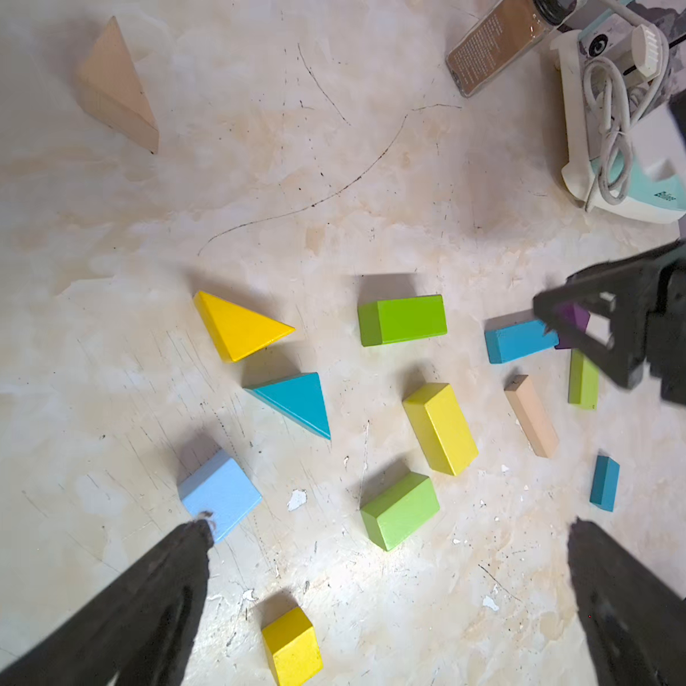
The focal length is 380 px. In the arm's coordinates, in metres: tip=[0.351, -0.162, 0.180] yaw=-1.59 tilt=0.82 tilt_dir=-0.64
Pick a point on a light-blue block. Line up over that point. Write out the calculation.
Light-blue block: at (295, 396)
Spot straight below the gripper: (237, 459)
Error right in the image ≈ 0.024 m
Error up in the image ≈ 0.035 m
Image right, in the arm's axes = (cos(yaw), sin(yaw)) = (cos(-1.59), sin(-1.59)) = (-0.019, -1.000)
Image up, in the arm's axes = (-sin(yaw), cos(yaw)) = (1.000, -0.019)
Move = error right * image right + error up * image up = 0.024 * (-0.019, -1.000) + 0.035 * (1.000, -0.019) = (0.035, -0.025) m
Target = tip + move = (0.351, -0.162) + (0.035, -0.025) = (0.386, -0.187) m
Length of the move = sqrt(0.035^2 + (-0.025)^2) = 0.043 m
Lined up already (within 0.02 m)? 0.043 >= 0.02, so no
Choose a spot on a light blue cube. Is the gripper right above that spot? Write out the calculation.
Light blue cube: at (603, 487)
Spot straight below the gripper: (237, 459)
Error right in the image ≈ 0.383 m
Error up in the image ≈ -0.056 m
Image right, in the arm's axes = (cos(yaw), sin(yaw)) = (cos(-1.59), sin(-1.59)) = (-0.019, -1.000)
Image up, in the arm's axes = (-sin(yaw), cos(yaw)) = (1.000, -0.019)
Move = error right * image right + error up * image up = 0.383 * (-0.019, -1.000) + (-0.056) * (1.000, -0.019) = (-0.063, -0.382) m
Target = tip + move = (0.351, -0.162) + (-0.063, -0.382) = (0.288, -0.544) m
Length of the move = sqrt((-0.063)^2 + (-0.382)^2) = 0.387 m
Lined up (within 0.02 m)? 0.387 >= 0.02, so no
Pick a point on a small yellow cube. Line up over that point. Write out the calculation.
Small yellow cube: at (287, 634)
Spot straight below the gripper: (237, 459)
Error right in the image ≈ 0.030 m
Error up in the image ≈ -0.092 m
Image right, in the arm's axes = (cos(yaw), sin(yaw)) = (cos(-1.59), sin(-1.59)) = (-0.019, -1.000)
Image up, in the arm's axes = (-sin(yaw), cos(yaw)) = (1.000, -0.019)
Move = error right * image right + error up * image up = 0.030 * (-0.019, -1.000) + (-0.092) * (1.000, -0.019) = (-0.093, -0.028) m
Target = tip + move = (0.351, -0.162) + (-0.093, -0.028) = (0.258, -0.190) m
Length of the move = sqrt((-0.093)^2 + (-0.028)^2) = 0.097 m
Lined up already (within 0.02 m)? 0.097 >= 0.02, so no
